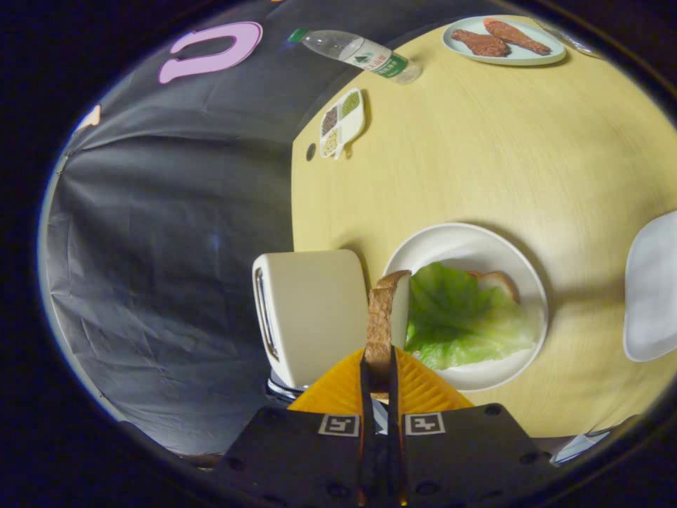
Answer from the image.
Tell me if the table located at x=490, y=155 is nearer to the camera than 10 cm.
no
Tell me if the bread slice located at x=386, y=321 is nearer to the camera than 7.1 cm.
no
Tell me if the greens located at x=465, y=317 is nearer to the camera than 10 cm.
no
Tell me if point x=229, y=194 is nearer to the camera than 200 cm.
yes
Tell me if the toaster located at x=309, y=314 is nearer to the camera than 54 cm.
yes
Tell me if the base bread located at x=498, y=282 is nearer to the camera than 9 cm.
no
